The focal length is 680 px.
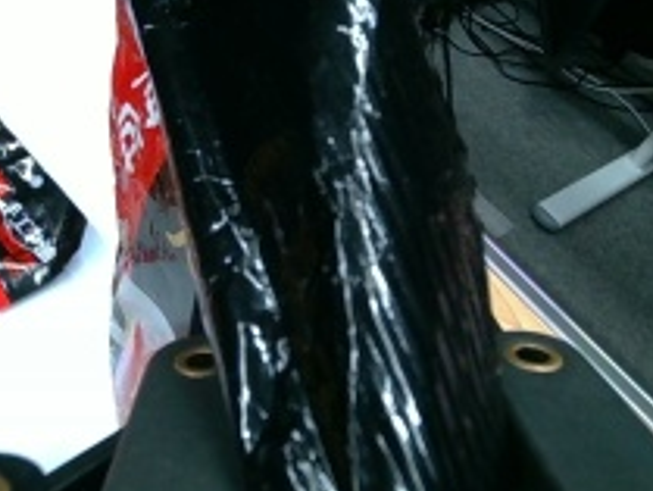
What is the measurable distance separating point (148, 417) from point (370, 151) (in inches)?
1.38

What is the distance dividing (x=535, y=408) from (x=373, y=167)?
3.0cm

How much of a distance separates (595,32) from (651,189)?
566 mm

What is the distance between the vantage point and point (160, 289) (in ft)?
0.469

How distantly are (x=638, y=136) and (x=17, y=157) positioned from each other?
1.749 m

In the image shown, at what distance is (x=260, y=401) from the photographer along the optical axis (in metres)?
0.062

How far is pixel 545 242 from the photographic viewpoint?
1.487 m

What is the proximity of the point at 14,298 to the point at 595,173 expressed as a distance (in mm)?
1500

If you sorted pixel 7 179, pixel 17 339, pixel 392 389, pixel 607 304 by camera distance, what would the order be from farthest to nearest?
1. pixel 607 304
2. pixel 7 179
3. pixel 17 339
4. pixel 392 389

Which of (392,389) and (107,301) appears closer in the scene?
(392,389)

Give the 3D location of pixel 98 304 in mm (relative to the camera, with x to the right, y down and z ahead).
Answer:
(-124, 32, 362)

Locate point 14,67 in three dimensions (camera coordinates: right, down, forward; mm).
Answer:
(-215, -122, 443)

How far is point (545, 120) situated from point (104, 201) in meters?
1.528

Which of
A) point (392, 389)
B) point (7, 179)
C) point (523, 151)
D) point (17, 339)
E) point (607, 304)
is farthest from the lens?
point (523, 151)

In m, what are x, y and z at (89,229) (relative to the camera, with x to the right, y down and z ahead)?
(-0.139, -0.009, 0.386)

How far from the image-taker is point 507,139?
5.446ft

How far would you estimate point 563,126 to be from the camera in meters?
1.748

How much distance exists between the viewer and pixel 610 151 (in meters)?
1.735

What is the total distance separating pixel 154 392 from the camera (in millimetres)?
74

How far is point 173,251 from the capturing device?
0.133 m

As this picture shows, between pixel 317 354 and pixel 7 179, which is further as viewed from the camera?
pixel 7 179

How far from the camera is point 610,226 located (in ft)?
5.165

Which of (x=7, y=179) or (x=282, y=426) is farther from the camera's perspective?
(x=7, y=179)
